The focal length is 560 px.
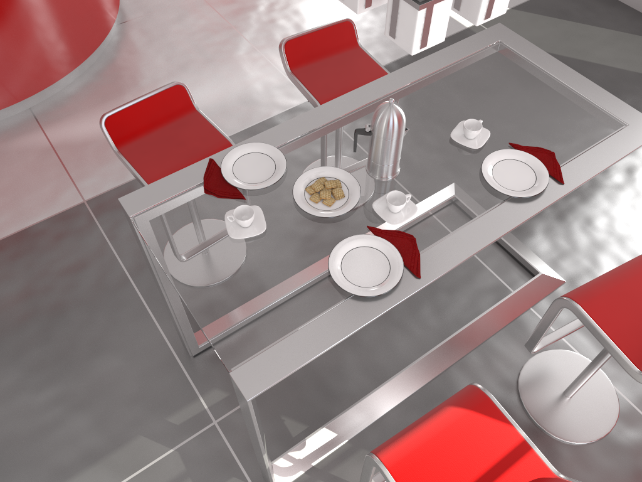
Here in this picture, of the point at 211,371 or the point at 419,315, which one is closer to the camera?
the point at 211,371

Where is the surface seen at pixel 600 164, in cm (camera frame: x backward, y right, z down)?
(-184, 93, -25)

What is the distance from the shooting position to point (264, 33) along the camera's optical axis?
4.01 meters

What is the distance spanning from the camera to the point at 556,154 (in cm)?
187

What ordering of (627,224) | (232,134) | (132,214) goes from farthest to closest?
(232,134) > (627,224) > (132,214)

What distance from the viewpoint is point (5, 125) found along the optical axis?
343 centimetres

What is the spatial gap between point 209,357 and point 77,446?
0.63 metres

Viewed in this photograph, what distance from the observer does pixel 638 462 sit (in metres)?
2.24

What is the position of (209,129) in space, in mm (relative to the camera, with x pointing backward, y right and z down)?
(-2321, -465, -465)

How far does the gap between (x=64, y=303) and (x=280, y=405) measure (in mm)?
1170

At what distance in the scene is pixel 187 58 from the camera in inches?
151

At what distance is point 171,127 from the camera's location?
2.33m

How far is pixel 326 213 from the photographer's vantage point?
170cm

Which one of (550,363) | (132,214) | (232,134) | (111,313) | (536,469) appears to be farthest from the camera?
(232,134)

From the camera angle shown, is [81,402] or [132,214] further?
[81,402]

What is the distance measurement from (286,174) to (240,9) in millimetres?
2869

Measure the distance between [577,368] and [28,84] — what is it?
11.2 feet

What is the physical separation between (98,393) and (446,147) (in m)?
1.78

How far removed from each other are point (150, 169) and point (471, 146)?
1220mm

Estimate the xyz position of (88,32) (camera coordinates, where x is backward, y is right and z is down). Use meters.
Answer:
(-3.62, -1.51, -1.36)

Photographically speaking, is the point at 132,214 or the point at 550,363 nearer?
the point at 132,214

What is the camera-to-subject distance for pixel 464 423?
1.59 metres

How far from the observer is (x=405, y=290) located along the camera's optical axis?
5.09ft
